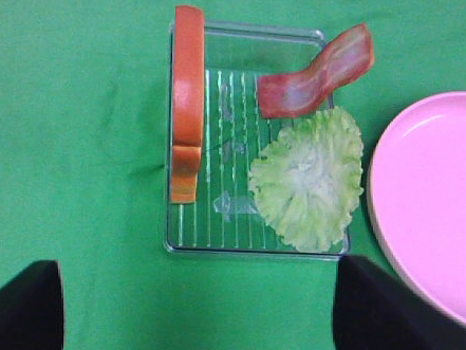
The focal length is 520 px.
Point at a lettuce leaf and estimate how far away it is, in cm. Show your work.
Pixel: (305, 176)
Edge pixels: (267, 223), (360, 140)
Span in the image = √((360 - 267)² + (223 - 140)²) = 125 px
Physical span ≈ 9.9 cm
Distance = focal length · physical span / span in the image = 520 · 9.9 / 125 = 41.2 cm
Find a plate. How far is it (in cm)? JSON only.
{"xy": [453, 172], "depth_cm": 46.0}
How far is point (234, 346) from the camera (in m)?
0.383
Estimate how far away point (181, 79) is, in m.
0.307
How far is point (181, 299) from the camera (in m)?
0.389
